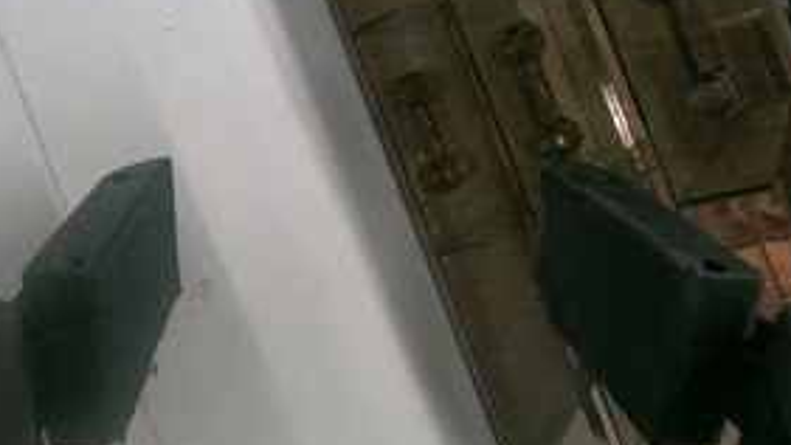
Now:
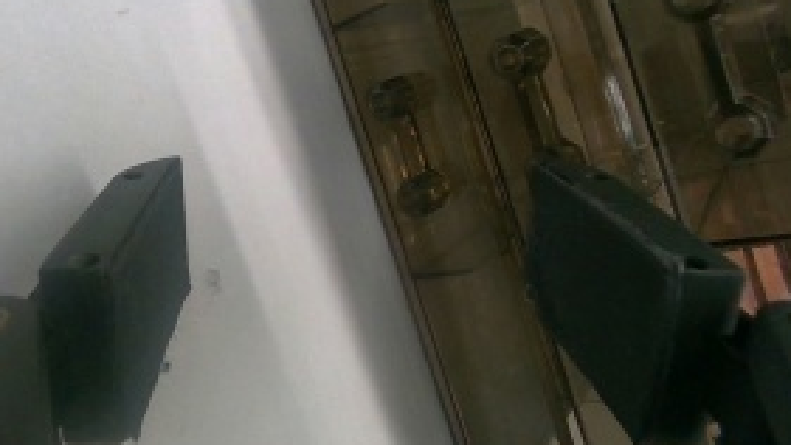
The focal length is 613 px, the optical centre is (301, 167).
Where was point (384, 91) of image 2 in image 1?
[399, 85]
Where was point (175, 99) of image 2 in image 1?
[219, 100]
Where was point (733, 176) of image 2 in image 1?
[710, 138]
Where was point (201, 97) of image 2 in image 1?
[240, 97]
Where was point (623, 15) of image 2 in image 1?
[604, 4]
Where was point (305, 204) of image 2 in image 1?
[335, 189]
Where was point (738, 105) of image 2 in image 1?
[706, 74]
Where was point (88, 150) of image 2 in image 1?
[150, 144]
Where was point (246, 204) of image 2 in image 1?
[283, 189]
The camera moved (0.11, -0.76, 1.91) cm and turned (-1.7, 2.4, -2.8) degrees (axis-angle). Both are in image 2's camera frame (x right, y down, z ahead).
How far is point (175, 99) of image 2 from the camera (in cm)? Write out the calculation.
Same point in image 1: (219, 100)
Lens distortion: small
With the camera's turn undone = (219, 100) rotated by (1.7, -2.4, 2.8) degrees = (196, 76)
Disparity in y = 76 - 99 = -23 px
Pixels from centre = 76 - 167 = -91 px
Depth = (focal length * move down - pixels from centre * move ahead) / disparity = (613 * (-0.76) - (-91) * 1.91) / (-23) = (-465.88 - (-173.81)) / (-23) = -292.07 / (-23) = 12.7 cm
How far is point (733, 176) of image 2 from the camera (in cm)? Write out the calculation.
Same point in image 1: (710, 138)
Lens distortion: small
With the camera's turn undone = (710, 138) rotated by (1.7, -2.4, 2.8) degrees = (676, 140)
Disparity in x = 676 - 733 = -57 px
Pixels from centre = 676 - 301 = 375 px
Depth = (focal length * move right - pixels from centre * move ahead) / disparity = (613 * 0.11 - 375 * 1.91) / (-57) = (67.43 - 716.25) / (-57) = -648.82 / (-57) = 11.4 cm
